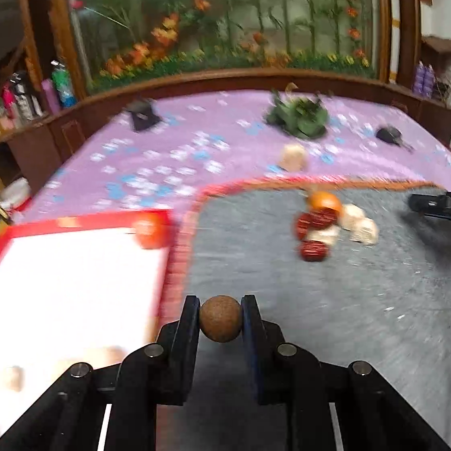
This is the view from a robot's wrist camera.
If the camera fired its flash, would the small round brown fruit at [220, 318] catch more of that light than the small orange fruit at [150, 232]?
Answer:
Yes
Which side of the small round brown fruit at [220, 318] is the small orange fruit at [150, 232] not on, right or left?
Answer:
Right
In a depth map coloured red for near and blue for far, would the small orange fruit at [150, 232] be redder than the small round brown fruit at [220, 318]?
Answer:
No
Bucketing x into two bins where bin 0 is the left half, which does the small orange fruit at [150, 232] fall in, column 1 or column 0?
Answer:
Column 0
